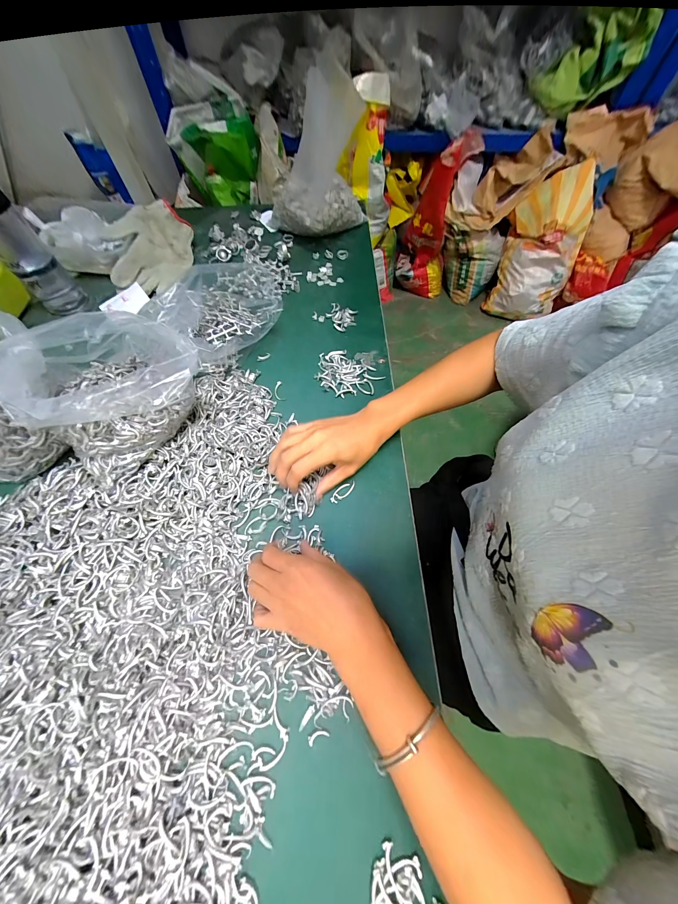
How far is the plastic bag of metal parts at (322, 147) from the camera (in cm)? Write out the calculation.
Edge pixels: (326, 38), (324, 236)
Physical size ≈ 33.8 cm
Size in the image = √((326 - 324)² + (236 - 38)²) = 198 px
Focal length ≈ 290 px
Distance = focal length · physical size / size in the image = 290 · 33.8 / 198 = 49.5 cm
